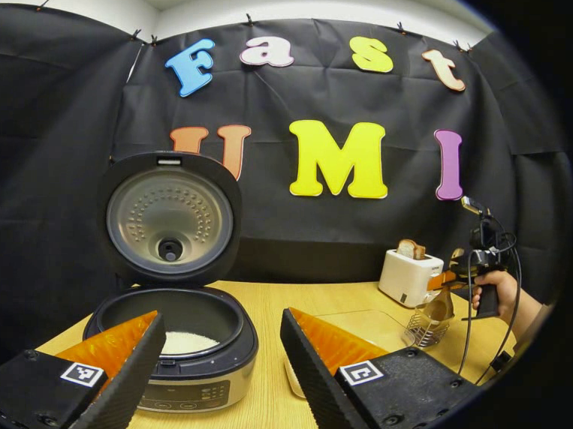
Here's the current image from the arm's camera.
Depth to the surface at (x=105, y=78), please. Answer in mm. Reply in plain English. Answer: The surface at (x=105, y=78) has a depth from the camera of 637mm.
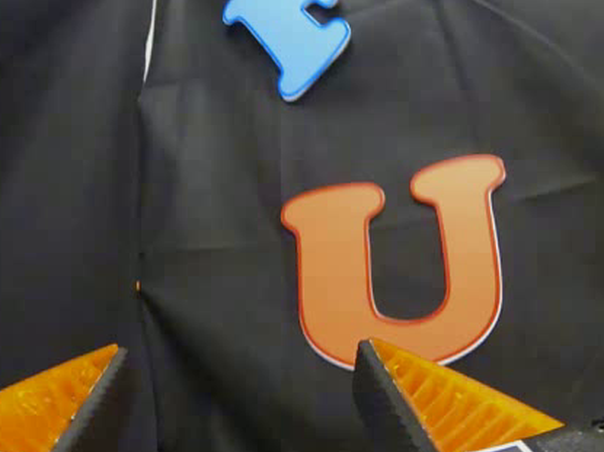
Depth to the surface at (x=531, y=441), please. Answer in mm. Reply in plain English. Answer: The surface at (x=531, y=441) has a depth from the camera of 79mm.
